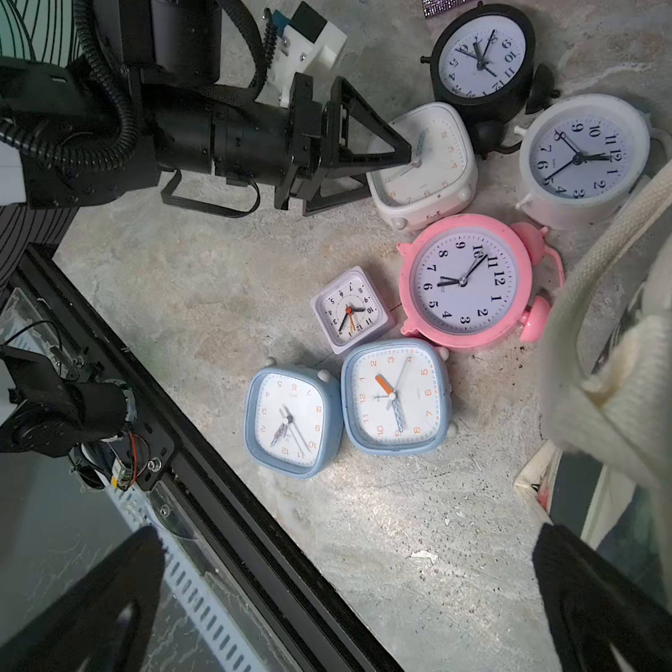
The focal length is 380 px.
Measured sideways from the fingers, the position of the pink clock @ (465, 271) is 10.3 cm right.
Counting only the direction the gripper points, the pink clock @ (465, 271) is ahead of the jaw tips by 25.2 cm.
